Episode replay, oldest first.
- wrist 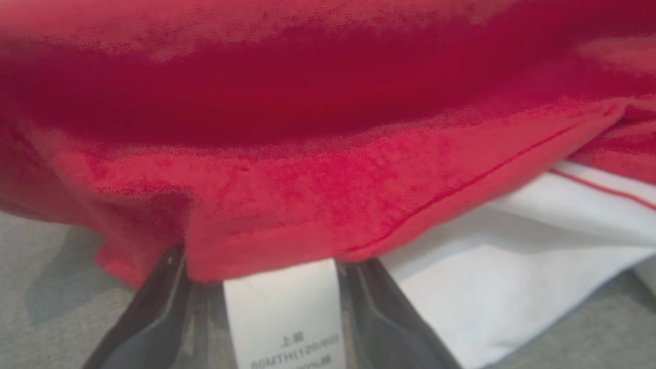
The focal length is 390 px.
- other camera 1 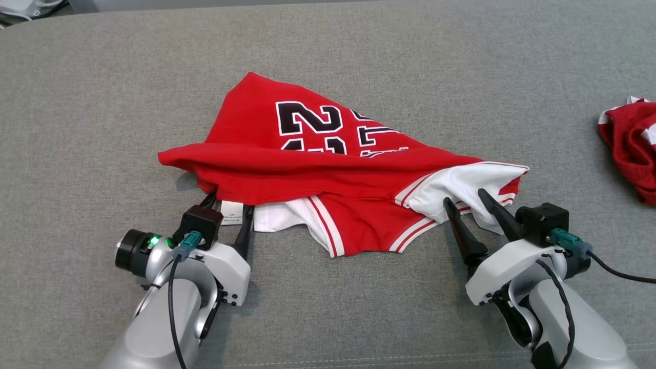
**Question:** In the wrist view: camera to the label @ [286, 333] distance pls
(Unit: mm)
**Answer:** approximately 86 mm

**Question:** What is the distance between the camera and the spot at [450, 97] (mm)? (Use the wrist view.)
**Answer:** approximately 113 mm

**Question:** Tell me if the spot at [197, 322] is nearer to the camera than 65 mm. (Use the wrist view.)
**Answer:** no

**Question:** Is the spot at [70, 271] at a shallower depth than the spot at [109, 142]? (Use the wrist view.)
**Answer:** no

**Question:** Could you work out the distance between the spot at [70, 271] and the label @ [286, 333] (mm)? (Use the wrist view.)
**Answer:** approximately 79 mm

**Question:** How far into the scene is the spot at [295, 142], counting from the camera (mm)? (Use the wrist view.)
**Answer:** approximately 103 mm

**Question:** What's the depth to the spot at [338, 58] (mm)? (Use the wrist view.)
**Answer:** approximately 91 mm

